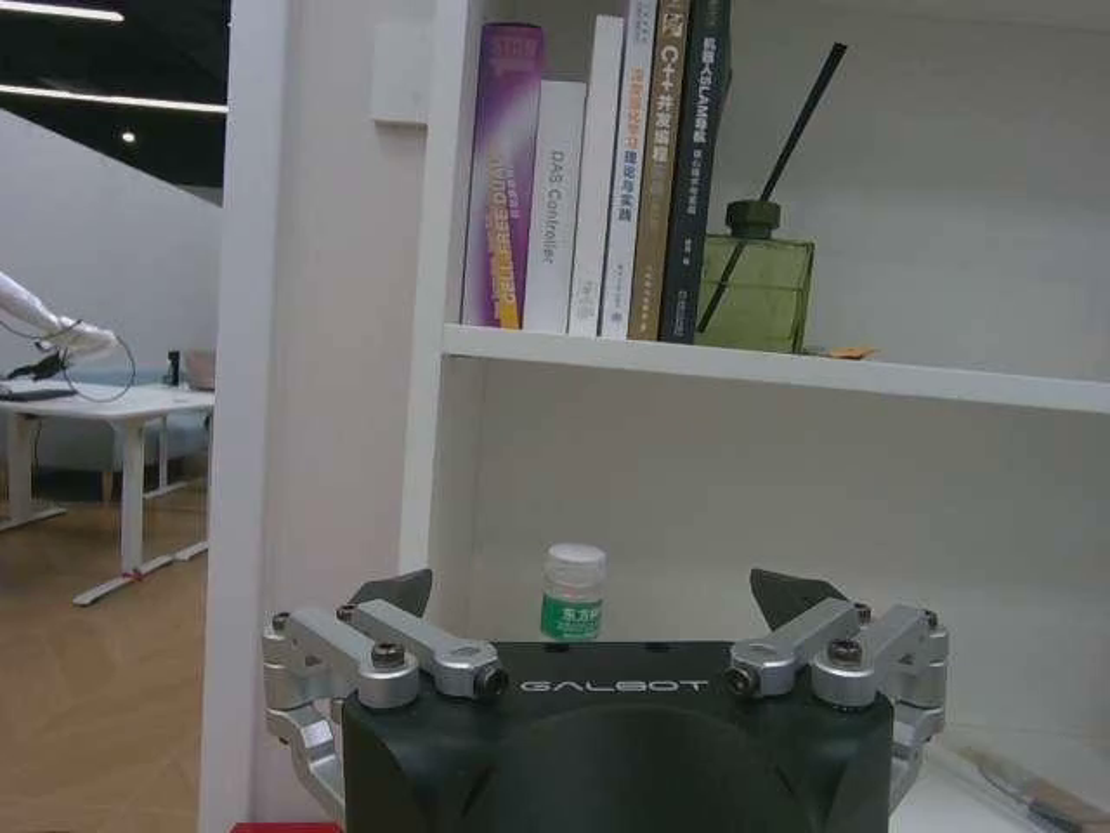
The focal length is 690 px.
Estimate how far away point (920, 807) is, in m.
0.549
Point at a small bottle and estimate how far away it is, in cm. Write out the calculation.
Pixel: (576, 564)
Opposite edges: (544, 590), (602, 595)
Size in pixels = √((602 − 544)² + (595 − 590)²) = 58 px
Real size ≈ 3.8 cm
Distance from the camera = focal length × real size ÷ size in pixels = 690 × 3.8 ÷ 58 = 45.2 cm
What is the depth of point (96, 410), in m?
2.570
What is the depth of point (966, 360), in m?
0.644
